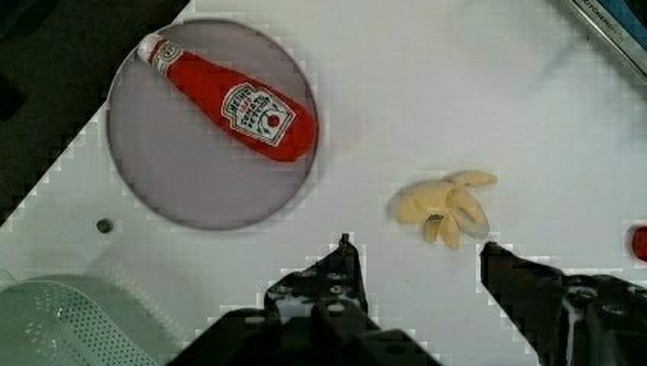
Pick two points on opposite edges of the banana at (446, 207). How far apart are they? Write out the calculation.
Physical size ≈ 9.6 cm
Edge pixels: (403, 201), (485, 213)
Size in pixels = sqrt((485 - 403)^2 + (213 - 201)^2) = 83 px
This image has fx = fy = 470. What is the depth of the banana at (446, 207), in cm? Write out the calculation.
Distance = focal length * physical size / size in pixels = 470 * 9.6 / 83 = 54.4 cm
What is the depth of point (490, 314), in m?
0.567
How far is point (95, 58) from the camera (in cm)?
143.8
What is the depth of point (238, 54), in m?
0.554
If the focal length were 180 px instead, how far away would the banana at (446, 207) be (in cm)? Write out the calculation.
Distance = focal length * physical size / size in pixels = 180 * 9.6 / 83 = 20.8 cm
